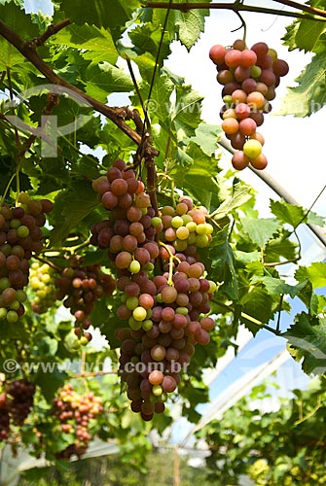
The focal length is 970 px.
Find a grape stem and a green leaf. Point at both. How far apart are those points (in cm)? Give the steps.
Grape stem: at (169, 262), depth ≈ 133.3 cm
Green leaf: at (89, 42), depth ≈ 135.9 cm
Gap in the image plane ≈ 32.8 cm
Depth gap = 135.9 - 133.3 = 2.6 cm
Straight-line distance = √(gap in the image plane² + depth gap²) = √(32.8² + 2.6²) = 32.9 cm
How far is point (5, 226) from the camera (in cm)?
133.2
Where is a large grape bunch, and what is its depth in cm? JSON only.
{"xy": [155, 286], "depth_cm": 128.1}
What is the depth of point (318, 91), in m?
1.341
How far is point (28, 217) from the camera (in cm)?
135.2
